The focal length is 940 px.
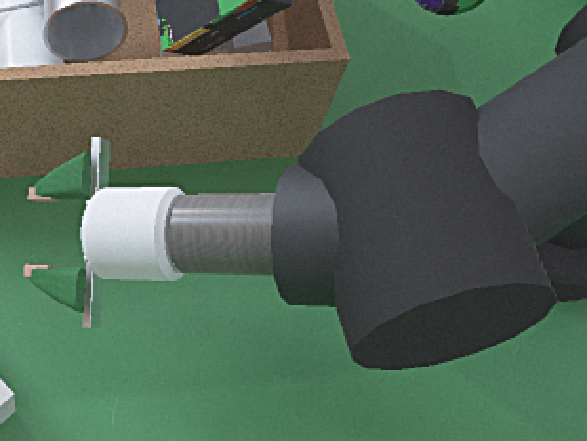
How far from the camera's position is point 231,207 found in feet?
1.78

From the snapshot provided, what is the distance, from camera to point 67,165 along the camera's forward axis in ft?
1.92

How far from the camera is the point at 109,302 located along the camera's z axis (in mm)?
689

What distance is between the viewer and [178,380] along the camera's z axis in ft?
2.20

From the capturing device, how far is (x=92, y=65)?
647 mm

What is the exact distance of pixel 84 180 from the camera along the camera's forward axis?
58.1cm
